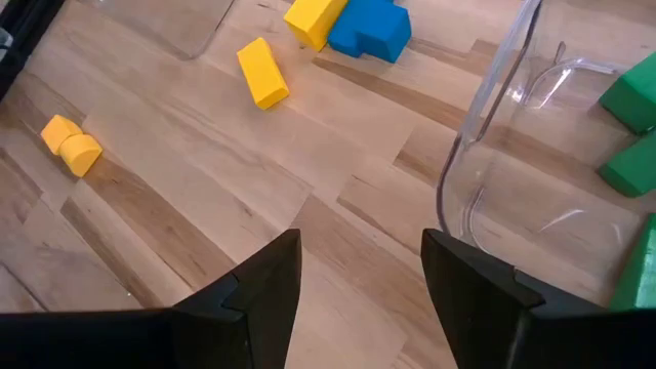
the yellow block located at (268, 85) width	3.0 cm
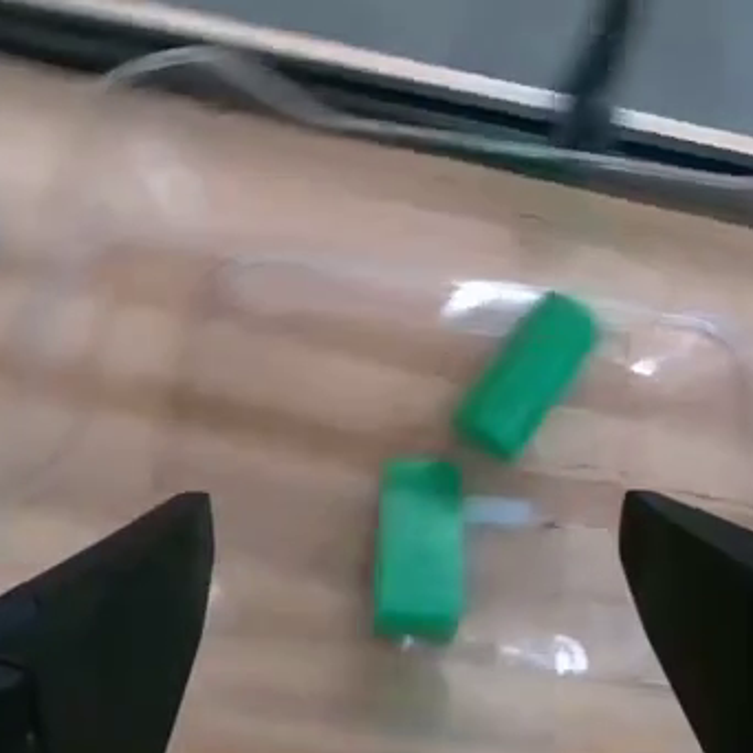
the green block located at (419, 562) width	3.0 cm
